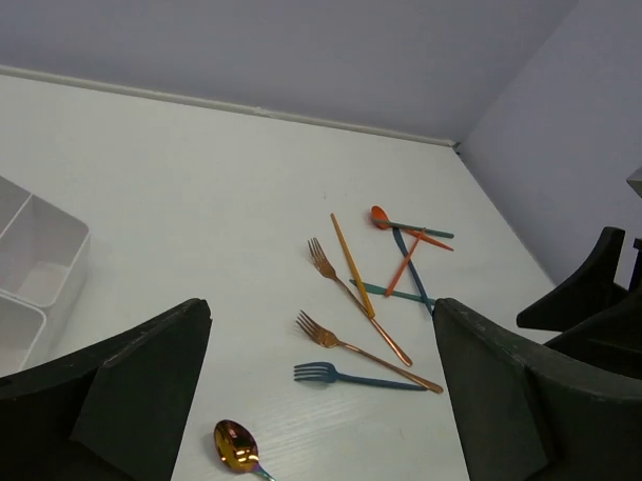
What lateral correction lines the TCP up with the white divided tray at pixel (42,241)? Use a full sentence.
I need to move sideways to line up with the white divided tray at pixel (42,241), and the move is 26.5 cm left.
Report the distance the white divided tray at pixel (42,241) lies ahead of the fingertips along the gripper's heading. Use a full sentence.
The approach-axis offset between the TCP and the white divided tray at pixel (42,241) is 16.9 cm.
left or right for the teal stick at pixel (372,288)
Use a full sentence.
Measured against the claw, the teal stick at pixel (372,288) lies right.
How far away along the pointing direction is the teal stick at pixel (372,288) from the gripper fingertips? Use a full sentence.
In the gripper's forward direction, the gap from the tips to the teal stick at pixel (372,288) measures 25.0 cm.
